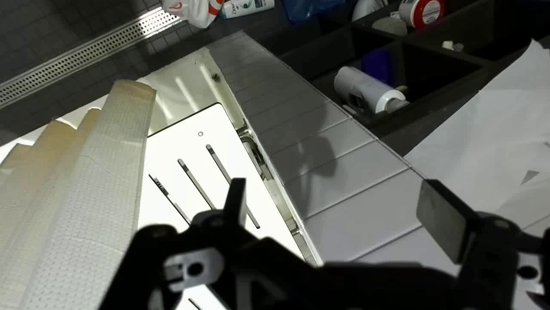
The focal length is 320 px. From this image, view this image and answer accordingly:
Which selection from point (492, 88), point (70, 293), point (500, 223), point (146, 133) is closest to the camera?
point (500, 223)

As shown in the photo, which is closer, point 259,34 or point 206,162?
point 206,162

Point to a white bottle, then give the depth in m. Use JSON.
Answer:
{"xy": [365, 88], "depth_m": 0.708}

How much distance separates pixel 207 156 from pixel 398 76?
1.848 ft

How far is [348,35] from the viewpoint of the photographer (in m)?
1.033

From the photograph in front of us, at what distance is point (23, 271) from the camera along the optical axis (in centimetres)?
55.6

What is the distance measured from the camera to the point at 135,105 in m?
0.940

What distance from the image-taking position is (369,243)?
321mm

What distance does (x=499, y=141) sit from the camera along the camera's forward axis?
1.830ft

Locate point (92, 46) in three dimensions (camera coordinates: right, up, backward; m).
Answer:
(-0.662, 0.394, -1.141)

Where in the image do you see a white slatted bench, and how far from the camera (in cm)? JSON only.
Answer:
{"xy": [193, 151], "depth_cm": 89.4}

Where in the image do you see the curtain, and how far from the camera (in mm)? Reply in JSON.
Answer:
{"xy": [98, 180], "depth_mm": 620}

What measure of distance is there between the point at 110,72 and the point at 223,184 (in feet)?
2.162

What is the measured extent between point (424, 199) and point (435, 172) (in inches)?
18.55

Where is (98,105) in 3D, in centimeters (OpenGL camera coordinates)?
(-68.5, 19.3, -122.0)

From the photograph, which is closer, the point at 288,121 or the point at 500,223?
the point at 500,223

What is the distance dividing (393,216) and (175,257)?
0.284 m

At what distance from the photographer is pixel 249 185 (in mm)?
1005

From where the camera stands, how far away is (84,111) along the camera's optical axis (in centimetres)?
121.8

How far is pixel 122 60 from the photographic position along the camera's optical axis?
1.196 metres
